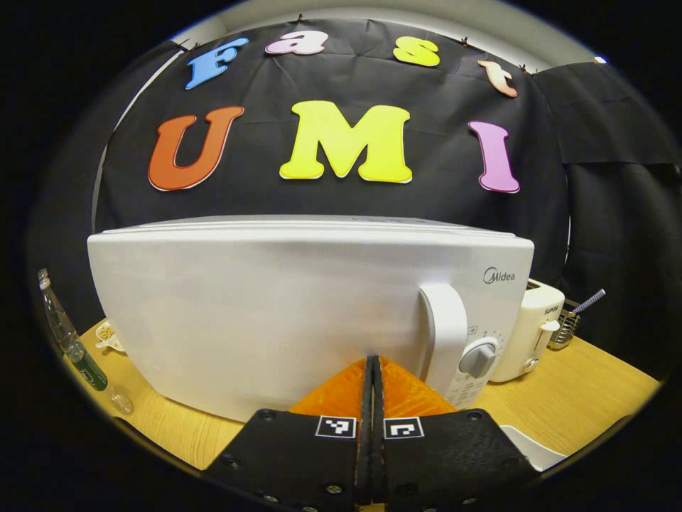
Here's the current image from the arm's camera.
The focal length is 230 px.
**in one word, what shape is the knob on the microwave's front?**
round

**How much distance lies between the door handle at pixel x=447, y=333 and the dial at pixel x=479, y=359, point to point? Report lengths in centimeters.**
About 7.3 centimetres

**Is pixel x=565, y=326 or the microwave oven at pixel x=295, y=306 the nearer one?**
The microwave oven at pixel x=295, y=306

**Of the two, the door handle at pixel x=447, y=333 and the dial at pixel x=479, y=359, which one is farther back?**
The dial

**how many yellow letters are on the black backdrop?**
there are two yellow letters on the backdrop.

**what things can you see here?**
i can see a white microwave, a toaster, a bottle, a wooden table, a gripper and some colorful letters on a black backdrop.

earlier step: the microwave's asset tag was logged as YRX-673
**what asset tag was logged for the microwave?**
it was YRX-673

